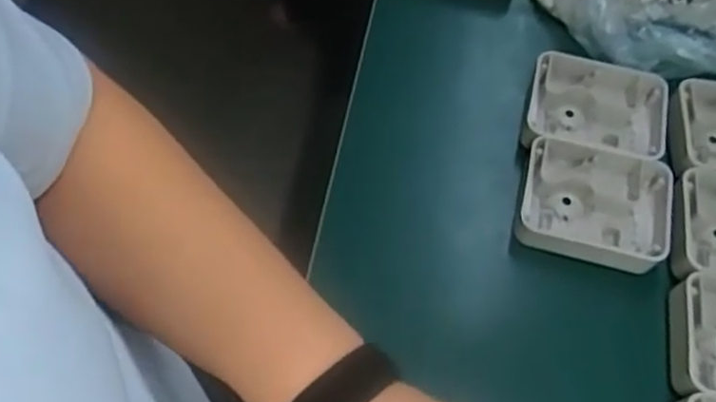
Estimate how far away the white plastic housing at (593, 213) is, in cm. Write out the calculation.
Edge pixels: (523, 189), (671, 223)
True size: about 13.9 cm
Apparent size = sqrt((671 - 523)^2 + (223 - 189)^2) = 152 px
Focal length: about 710 px
Distance from the camera = focal length * true size / apparent size = 710 * 13.9 / 152 = 64.9 cm
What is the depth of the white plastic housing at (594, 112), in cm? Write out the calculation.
Edge pixels: (529, 100), (667, 112)
True size: about 13.7 cm
Apparent size = sqrt((667 - 529)^2 + (112 - 100)^2) = 139 px
Distance from the camera = focal length * true size / apparent size = 710 * 13.7 / 139 = 70.0 cm
